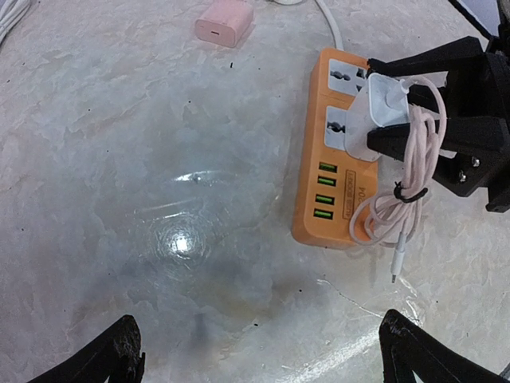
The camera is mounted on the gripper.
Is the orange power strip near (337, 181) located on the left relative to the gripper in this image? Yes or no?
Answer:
No
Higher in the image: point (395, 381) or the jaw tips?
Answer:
In the image, the jaw tips appear higher than point (395, 381).
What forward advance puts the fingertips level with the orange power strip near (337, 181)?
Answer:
9.9cm in the pointing direction.
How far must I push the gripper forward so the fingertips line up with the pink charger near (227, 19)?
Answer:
The pink charger near (227, 19) is 19.8cm ahead.
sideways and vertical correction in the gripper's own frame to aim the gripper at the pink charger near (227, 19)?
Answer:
The gripper should go 2.5cm to the left and 12.8cm up.
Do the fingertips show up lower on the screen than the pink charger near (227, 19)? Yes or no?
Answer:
Yes.
